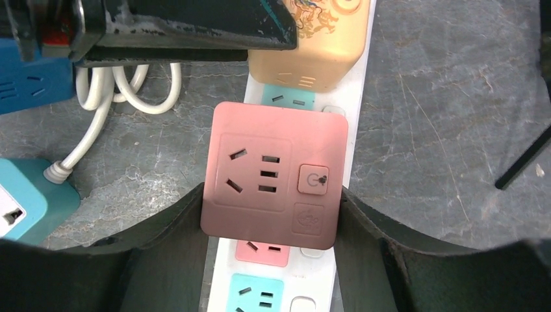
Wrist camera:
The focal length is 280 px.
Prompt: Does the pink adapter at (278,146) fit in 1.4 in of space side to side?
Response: Nope

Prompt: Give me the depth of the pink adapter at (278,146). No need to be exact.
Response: 5 in

